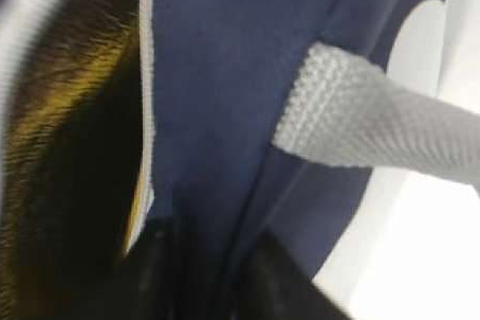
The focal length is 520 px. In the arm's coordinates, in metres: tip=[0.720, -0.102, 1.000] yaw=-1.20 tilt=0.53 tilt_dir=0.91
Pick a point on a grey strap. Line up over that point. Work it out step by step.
Grey strap: pixel (348, 117)
Where the gripper would land: (203, 253)
Gap right in the image ≈ 0.033 m
Gap up in the image ≈ 0.030 m
Image right, in the arm's axes = (cos(yaw), sin(yaw)) = (cos(-1.20), sin(-1.20)) = (0.362, -0.932)
Image up, in the arm's axes = (-sin(yaw), cos(yaw)) = (0.932, 0.362)
Move = gap right * image right + gap up * image up = 0.033 * (0.362, -0.932) + 0.030 * (0.932, 0.362) = (0.040, -0.020) m
Target = tip + move = (0.720, -0.102) + (0.040, -0.020) = (0.760, -0.122) m
Distance to move = sqrt(0.040^2 + (-0.020)^2) = 0.045 m
Lined up before the move (within 0.02 m)? 0.045 >= 0.02, so no
